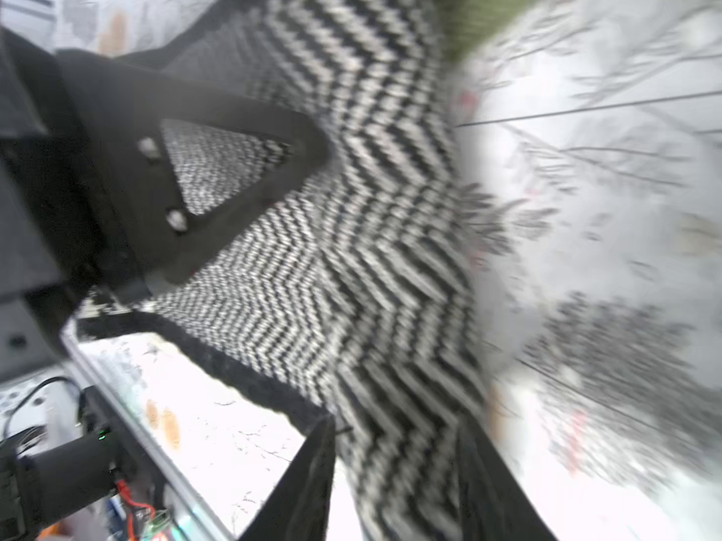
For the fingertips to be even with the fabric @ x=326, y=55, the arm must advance 9 centimeters.
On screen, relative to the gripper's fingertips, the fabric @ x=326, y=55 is higher.
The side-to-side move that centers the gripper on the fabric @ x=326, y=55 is 3 centimeters to the left.
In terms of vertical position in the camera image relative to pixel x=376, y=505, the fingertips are further up.
